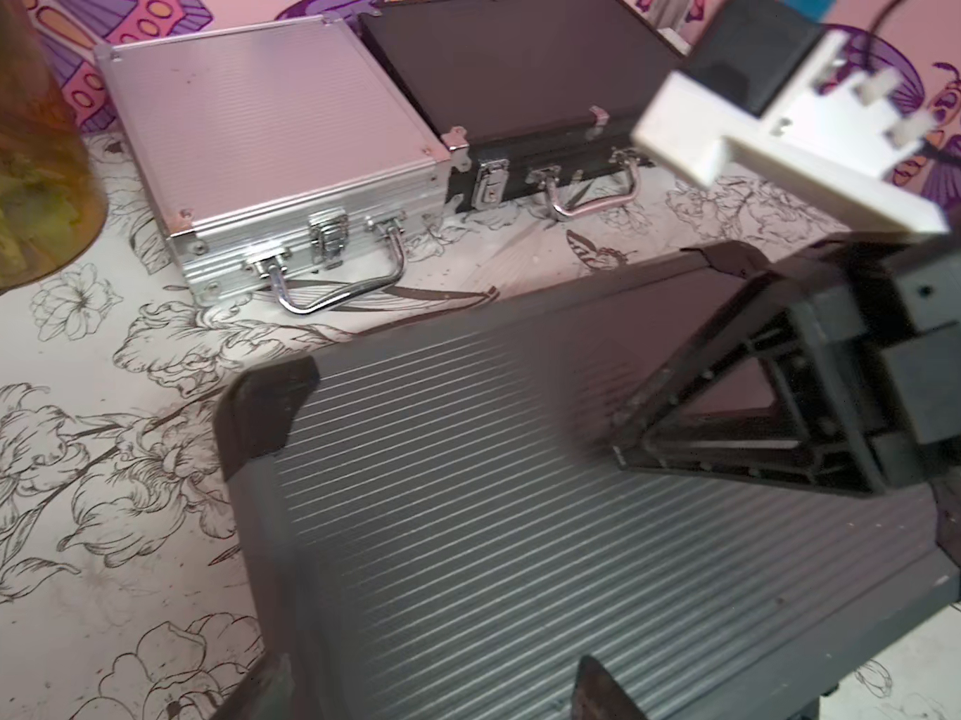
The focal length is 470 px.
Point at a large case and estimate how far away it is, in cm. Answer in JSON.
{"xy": [292, 162], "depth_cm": 33.3}
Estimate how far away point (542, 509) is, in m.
0.203
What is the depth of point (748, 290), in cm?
15.8
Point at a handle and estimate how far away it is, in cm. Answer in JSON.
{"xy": [540, 177], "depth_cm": 41.8}
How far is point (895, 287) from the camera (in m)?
0.123
